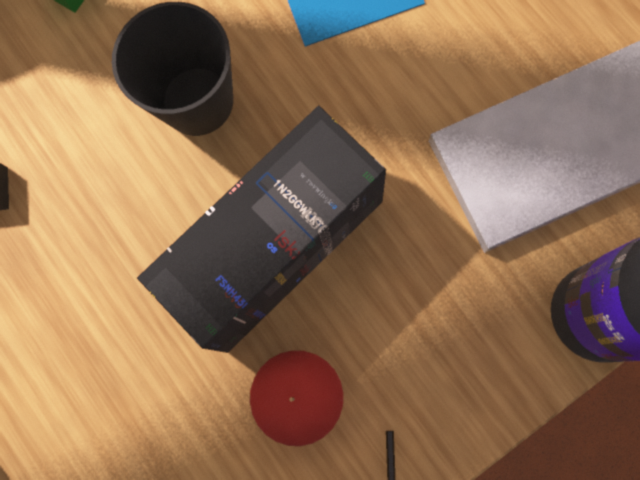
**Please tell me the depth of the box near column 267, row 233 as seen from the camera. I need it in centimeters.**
approx. 48.2 cm

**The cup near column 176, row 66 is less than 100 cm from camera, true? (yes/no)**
yes

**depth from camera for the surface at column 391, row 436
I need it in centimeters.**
approx. 54.0 cm

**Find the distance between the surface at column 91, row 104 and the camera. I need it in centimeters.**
approx. 61.0 cm

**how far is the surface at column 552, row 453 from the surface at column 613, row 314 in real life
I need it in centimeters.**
approx. 85.6 cm

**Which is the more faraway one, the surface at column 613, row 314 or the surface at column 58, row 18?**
the surface at column 58, row 18

